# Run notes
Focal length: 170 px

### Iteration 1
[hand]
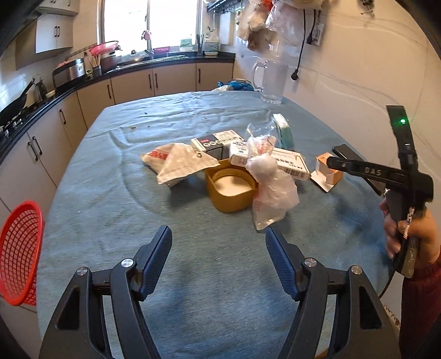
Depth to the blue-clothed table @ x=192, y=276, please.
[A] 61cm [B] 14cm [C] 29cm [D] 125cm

B


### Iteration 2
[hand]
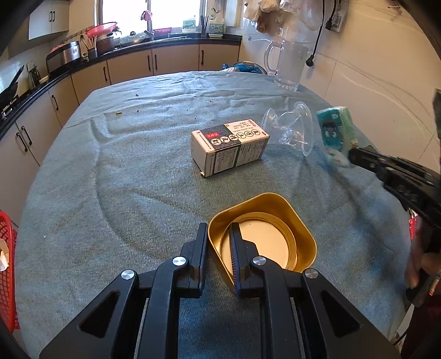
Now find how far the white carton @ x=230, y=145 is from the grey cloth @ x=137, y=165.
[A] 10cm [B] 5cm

A

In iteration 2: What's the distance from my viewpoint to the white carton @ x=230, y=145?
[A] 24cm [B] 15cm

B

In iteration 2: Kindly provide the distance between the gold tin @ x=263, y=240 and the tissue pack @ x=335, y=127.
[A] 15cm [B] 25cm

A


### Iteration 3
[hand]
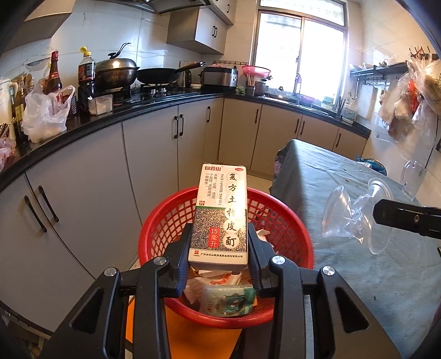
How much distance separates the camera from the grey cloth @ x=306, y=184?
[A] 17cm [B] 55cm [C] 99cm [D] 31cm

D

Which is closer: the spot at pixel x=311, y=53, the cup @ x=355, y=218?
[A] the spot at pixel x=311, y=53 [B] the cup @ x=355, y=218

B

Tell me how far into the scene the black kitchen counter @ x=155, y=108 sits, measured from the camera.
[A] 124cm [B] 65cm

B

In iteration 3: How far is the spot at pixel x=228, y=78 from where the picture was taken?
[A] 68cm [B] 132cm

B

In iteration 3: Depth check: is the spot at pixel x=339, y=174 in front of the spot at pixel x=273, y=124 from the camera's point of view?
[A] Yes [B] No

A

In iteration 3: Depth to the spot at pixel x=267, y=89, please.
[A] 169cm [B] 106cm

A

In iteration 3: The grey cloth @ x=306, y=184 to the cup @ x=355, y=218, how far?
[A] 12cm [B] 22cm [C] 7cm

A

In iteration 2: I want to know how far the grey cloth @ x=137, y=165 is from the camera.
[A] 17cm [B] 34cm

A

